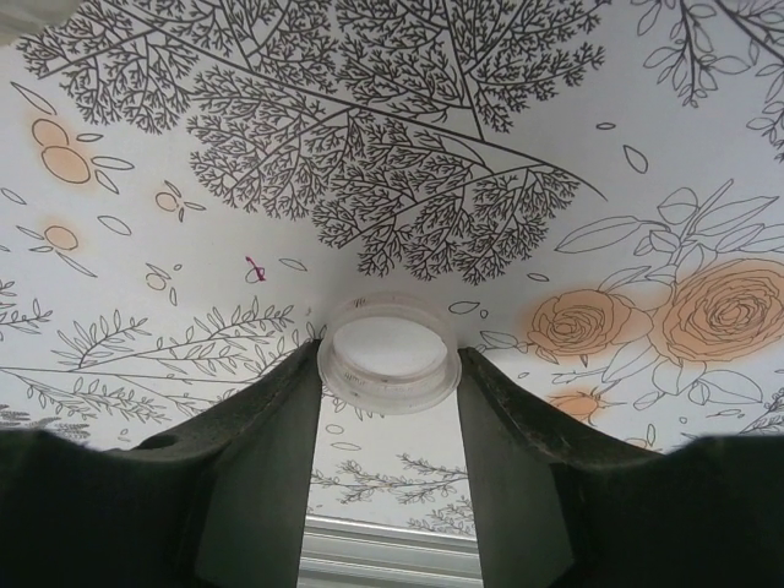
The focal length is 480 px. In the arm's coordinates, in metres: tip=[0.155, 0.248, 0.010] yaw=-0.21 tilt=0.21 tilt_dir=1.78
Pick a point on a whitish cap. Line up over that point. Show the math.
Whitish cap: at (390, 355)
Where the gripper would land: (388, 352)
Offset right in the picture ≈ 0.000 m
Offset up in the picture ≈ -0.002 m
Picture right, in the arm's axes = (cos(yaw), sin(yaw)) = (cos(-0.21), sin(-0.21)) = (0.978, -0.208)
Picture up, in the arm's axes = (-sin(yaw), cos(yaw)) = (0.208, 0.978)
Move = offset right × picture right + offset up × picture up = 0.000 × (0.978, -0.208) + (-0.002) × (0.208, 0.978) = (0.000, -0.002) m
Target = tip + move = (0.155, 0.248) + (0.000, -0.002) = (0.155, 0.246) m
Distance to move = √(0.000² + (-0.002)²) = 0.002 m
Lined up to begin with (within 0.02 m)? 0.002 < 0.02, so yes
